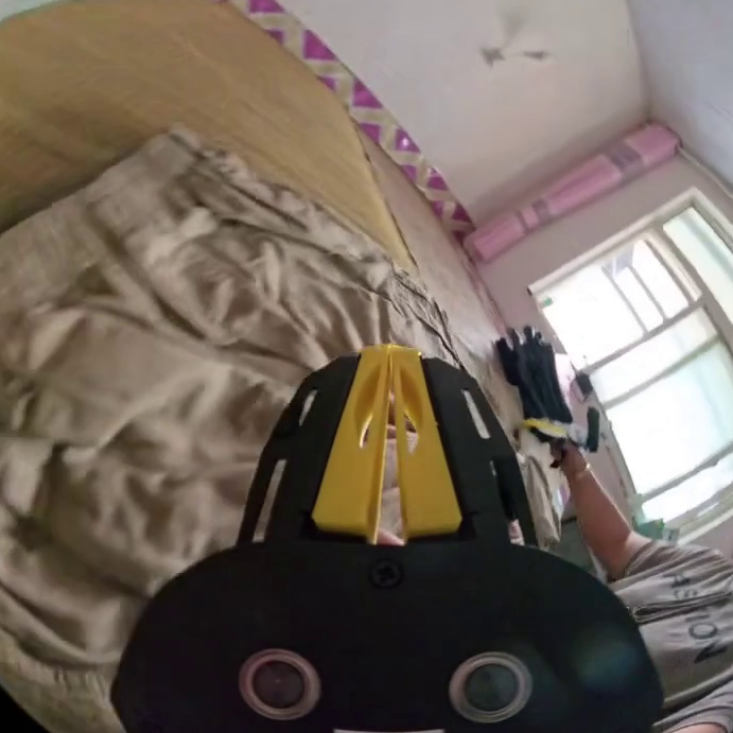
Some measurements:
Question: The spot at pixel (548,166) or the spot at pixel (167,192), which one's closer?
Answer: the spot at pixel (167,192)

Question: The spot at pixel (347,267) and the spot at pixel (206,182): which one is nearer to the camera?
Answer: the spot at pixel (206,182)

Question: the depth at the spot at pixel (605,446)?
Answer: 180 cm

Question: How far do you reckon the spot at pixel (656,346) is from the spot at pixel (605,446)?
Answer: 91 cm

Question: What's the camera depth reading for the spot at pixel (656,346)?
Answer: 167 cm

